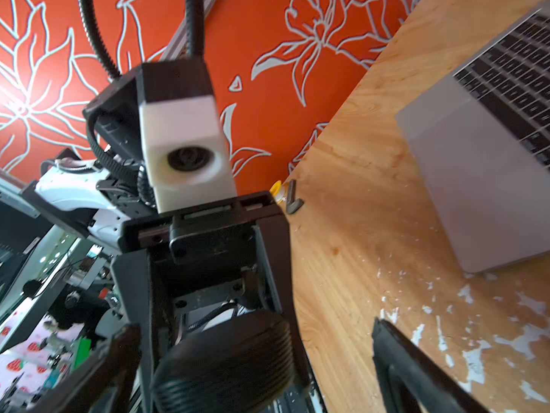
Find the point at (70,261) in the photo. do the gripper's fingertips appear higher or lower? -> Lower
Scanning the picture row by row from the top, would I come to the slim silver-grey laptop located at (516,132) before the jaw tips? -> Yes
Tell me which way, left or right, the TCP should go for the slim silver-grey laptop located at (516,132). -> Right
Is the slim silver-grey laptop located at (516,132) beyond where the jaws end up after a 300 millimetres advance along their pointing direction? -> No
